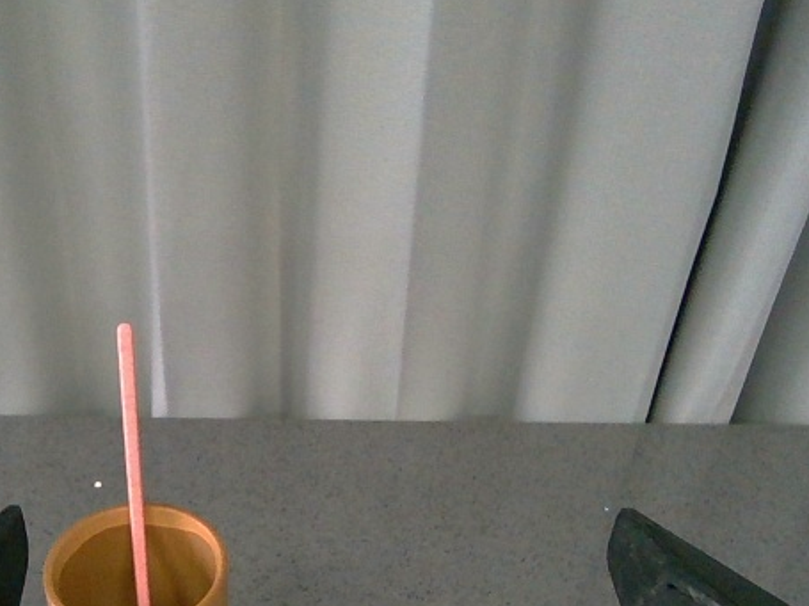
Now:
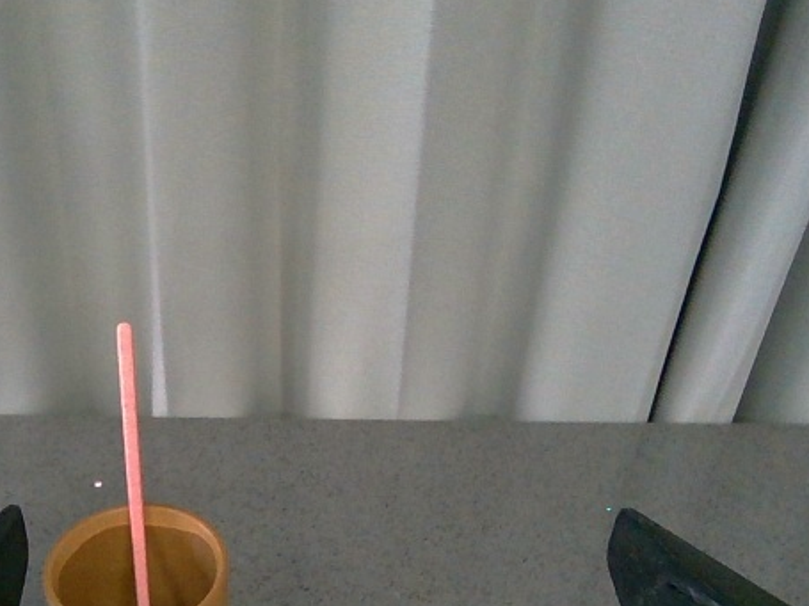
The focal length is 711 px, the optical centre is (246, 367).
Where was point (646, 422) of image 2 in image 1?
[644, 422]
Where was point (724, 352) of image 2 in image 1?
[722, 353]
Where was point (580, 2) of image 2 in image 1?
[578, 5]
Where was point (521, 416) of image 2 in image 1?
[520, 417]
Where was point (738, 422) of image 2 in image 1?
[736, 422]
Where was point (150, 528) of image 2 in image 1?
[150, 528]
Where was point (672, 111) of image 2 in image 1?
[670, 113]
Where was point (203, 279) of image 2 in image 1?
[203, 280]
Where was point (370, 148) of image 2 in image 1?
[369, 150]
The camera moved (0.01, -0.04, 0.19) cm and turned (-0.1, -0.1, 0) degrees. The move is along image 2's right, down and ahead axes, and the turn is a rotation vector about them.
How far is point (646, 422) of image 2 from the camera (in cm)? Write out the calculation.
In image 1: (644, 422)
Lens distortion: small
With the camera's turn undone = (644, 422) rotated by (0.1, 0.1, 0) degrees = (646, 421)
Disparity in y = 421 - 422 = -1 px, too small to triangulate
Depth ~ 64.2 cm
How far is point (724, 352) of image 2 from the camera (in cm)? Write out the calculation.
In image 1: (722, 353)
Lens distortion: small
With the camera's turn undone = (722, 353) rotated by (0.1, 0.1, 0) degrees = (724, 352)
Disparity in x = 724 - 724 = 0 px, too small to triangulate
Depth ~ 59.6 cm
